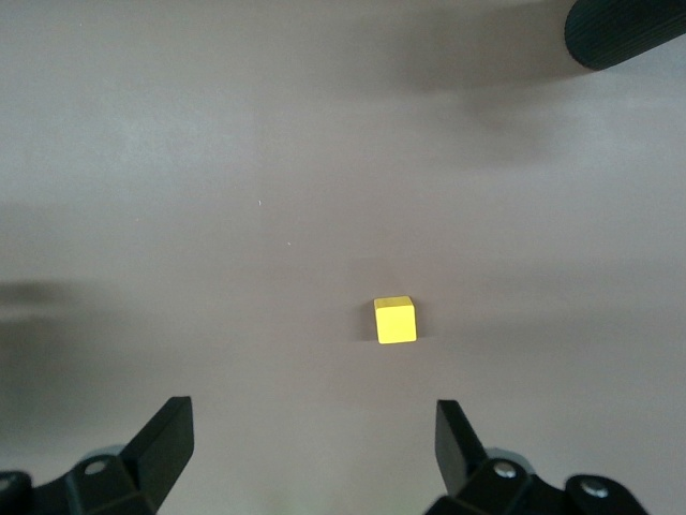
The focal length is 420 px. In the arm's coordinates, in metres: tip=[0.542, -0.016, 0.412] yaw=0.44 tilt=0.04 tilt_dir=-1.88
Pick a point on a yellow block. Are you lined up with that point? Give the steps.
Yellow block: pixel (397, 326)
Where the gripper would land: (343, 257)
Gap right in the picture ≈ 0.069 m
Gap up in the picture ≈ -0.083 m
Picture right, in the arm's axes = (cos(yaw), sin(yaw)) = (cos(0.44), sin(0.44)) = (0.905, 0.426)
Picture up, in the arm's axes = (-sin(yaw), cos(yaw)) = (-0.426, 0.905)
Move = gap right × picture right + gap up × picture up = 0.069 × (0.905, 0.426) + (-0.083) × (-0.426, 0.905) = (0.098, -0.046) m
Goal = tip + move = (0.542, -0.016) + (0.098, -0.046) = (0.640, -0.062) m
Distance to move = √(0.098² + (-0.046)²) = 0.108 m
Lined up (within 0.02 m)? 0.108 ≥ 0.02, so no
